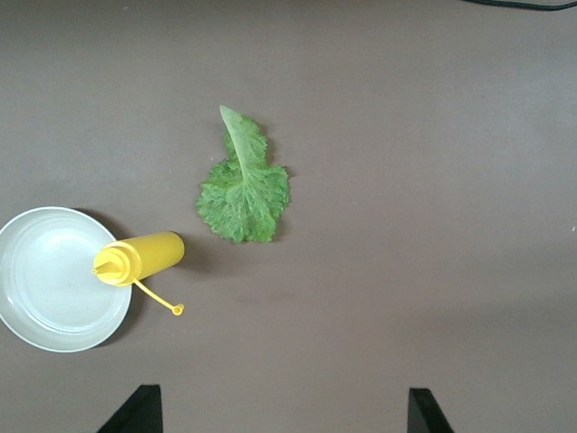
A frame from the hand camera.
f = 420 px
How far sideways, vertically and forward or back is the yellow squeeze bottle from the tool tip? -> Seen from the gripper's frame, the fingertips reach the yellow squeeze bottle by moving 170 mm left, 15 mm up and 280 mm forward.
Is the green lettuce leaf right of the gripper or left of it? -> To reach the green lettuce leaf, the hand has to go left.
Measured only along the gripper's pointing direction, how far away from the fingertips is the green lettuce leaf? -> Only counting the approach direction, the green lettuce leaf is forward of the fingertip plane by 388 mm.
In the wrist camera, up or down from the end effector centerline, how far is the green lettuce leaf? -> To bring the jaws onto the green lettuce leaf vertically in the wrist view, the gripper should travel 88 mm up.
